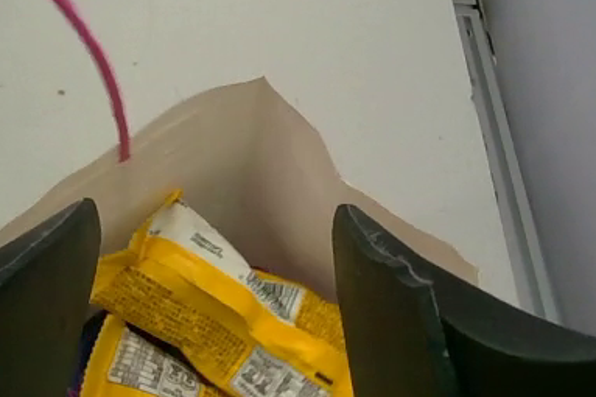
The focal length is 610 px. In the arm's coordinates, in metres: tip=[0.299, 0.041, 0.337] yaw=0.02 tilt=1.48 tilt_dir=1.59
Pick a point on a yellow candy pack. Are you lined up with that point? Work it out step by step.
Yellow candy pack: pixel (265, 340)
Where the gripper would land if lowered vertically: (212, 358)
Error right in the picture ~ 0.022 m
Error up in the picture ~ 0.009 m
Picture right, in the arm's axes = (cos(yaw), sin(yaw)) = (cos(0.02), sin(0.02)) = (1.000, 0.020)
Picture up, in the arm's axes = (-sin(yaw), cos(yaw)) = (-0.020, 1.000)
Move = error right * picture right + error up * picture up = 0.022 * (1.000, 0.020) + 0.009 * (-0.020, 1.000) = (0.022, 0.009) m
Target = tip + move = (0.299, 0.041) + (0.022, 0.009) = (0.321, 0.050) m
Length of the move = sqrt(0.022**2 + 0.009**2) = 0.024 m
Lined up (within 0.02 m)? 0.024 >= 0.02, so no
